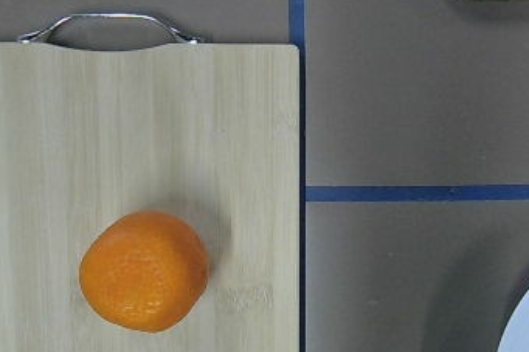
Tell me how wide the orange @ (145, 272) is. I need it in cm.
approximately 7.7cm
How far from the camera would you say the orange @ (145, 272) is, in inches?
approximately 16.1in
